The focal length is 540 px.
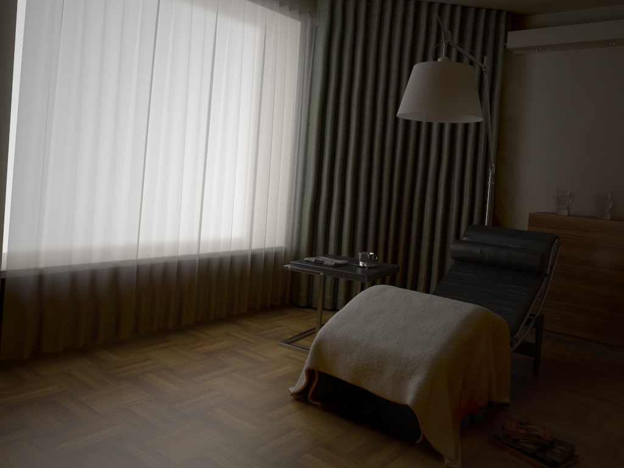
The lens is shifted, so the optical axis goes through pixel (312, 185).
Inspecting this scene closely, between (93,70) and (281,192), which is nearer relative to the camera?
(93,70)

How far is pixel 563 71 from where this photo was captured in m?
4.21

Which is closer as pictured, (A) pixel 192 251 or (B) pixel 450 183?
(A) pixel 192 251

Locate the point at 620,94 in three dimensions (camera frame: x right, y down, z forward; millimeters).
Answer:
(2265, -672, 3957)

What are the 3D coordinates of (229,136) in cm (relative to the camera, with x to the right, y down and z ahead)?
(-56, -33, 364)

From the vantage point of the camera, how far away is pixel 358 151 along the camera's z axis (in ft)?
14.0

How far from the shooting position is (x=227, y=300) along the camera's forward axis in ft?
12.3

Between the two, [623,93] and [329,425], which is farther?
[623,93]

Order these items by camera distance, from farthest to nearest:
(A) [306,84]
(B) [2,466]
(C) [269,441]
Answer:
(A) [306,84], (C) [269,441], (B) [2,466]

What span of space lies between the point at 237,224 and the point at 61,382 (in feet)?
5.05

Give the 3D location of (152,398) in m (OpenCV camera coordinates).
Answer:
(-0.72, 0.96, 2.43)

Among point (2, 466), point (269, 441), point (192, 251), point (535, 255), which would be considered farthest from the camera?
point (192, 251)

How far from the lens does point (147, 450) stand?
200cm

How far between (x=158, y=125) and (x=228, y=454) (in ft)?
6.22

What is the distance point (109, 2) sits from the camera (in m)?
2.91

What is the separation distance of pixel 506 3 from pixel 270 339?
9.96 ft

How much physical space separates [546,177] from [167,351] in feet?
10.2

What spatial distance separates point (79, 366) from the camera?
8.96ft

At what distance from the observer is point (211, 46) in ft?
11.3

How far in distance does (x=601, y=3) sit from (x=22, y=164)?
157 inches

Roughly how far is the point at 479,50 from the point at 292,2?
5.02 ft

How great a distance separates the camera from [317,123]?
13.6ft

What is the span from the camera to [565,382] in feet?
9.93
